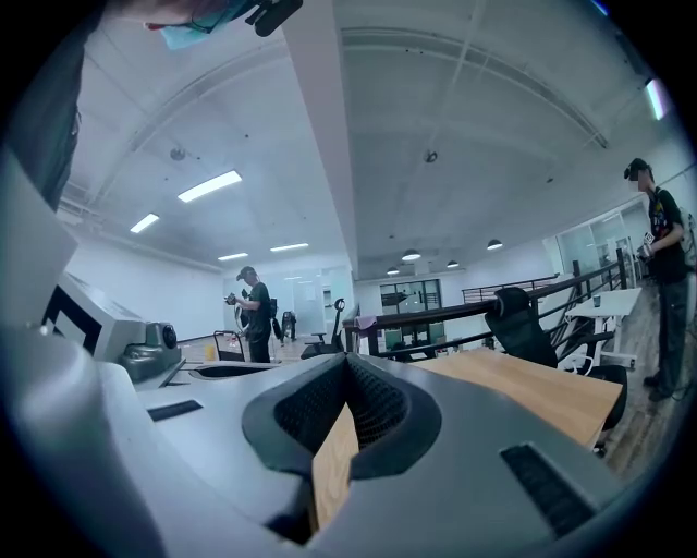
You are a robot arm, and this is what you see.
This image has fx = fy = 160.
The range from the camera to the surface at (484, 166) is 234.0cm.
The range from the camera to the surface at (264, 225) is 422.8cm.
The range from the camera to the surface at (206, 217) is 330.8cm.
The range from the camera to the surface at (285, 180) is 284.5cm.
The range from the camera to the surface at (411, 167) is 261.4cm.
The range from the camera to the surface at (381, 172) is 275.7cm.
